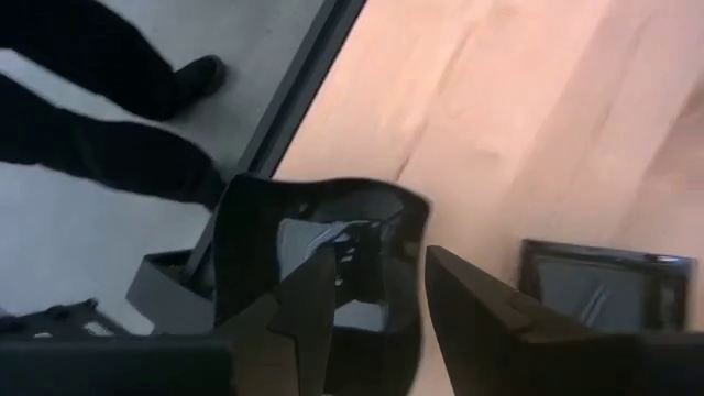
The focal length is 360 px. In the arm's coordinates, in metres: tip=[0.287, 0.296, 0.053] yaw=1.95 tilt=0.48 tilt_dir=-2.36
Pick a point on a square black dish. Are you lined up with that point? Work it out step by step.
Square black dish: pixel (369, 271)
Going straight down, the gripper lands at: (392, 254)
Error right in the picture ≈ -0.011 m
Error up in the picture ≈ -0.008 m
Picture right, in the arm's axes = (cos(yaw), sin(yaw)) = (cos(1.95), sin(1.95)) = (-0.370, 0.929)
Picture up, in the arm's axes = (-sin(yaw), cos(yaw)) = (-0.929, -0.370)
Move = error right · picture right + error up · picture up = -0.011 · (-0.370, 0.929) + (-0.008) · (-0.929, -0.370) = (0.012, -0.007) m
Goal = tip + move = (0.287, 0.296) + (0.012, -0.007) = (0.299, 0.289) m
Length of the move = √(0.012² + (-0.007)²) = 0.014 m
Lined up (within 0.02 m)? 0.014 < 0.02, so yes
